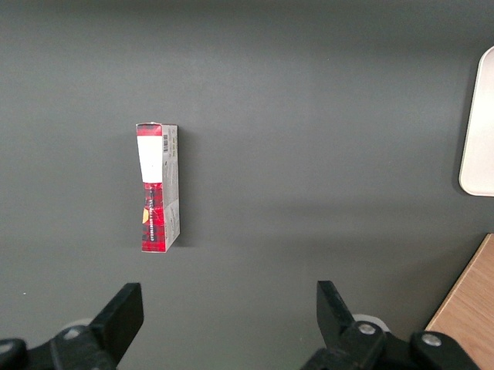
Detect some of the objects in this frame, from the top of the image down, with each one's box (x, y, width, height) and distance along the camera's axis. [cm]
- red and white box: [137, 122, 43, 131], 43.9 cm
- brown wooden board: [426, 234, 68, 135], 51.8 cm

